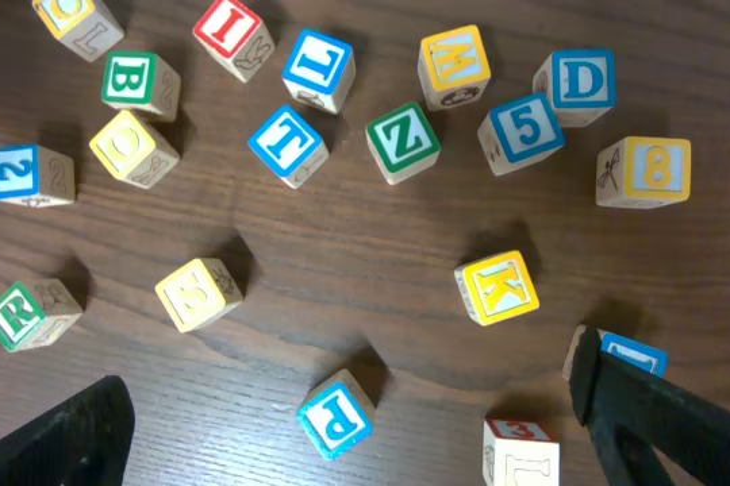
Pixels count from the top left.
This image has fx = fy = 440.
1. Say whether the arm needs to shift left or right to align with the block at x=645, y=164.
Right
2. Quick check: fingertips to the wooden cube at x=35, y=311, along the approach axis, how far?
128mm
3. wrist view, how much up or down to line the jaws with the block at x=645, y=164?
Up by 17mm
4. how far ahead along the gripper direction is the block at x=645, y=164
138mm
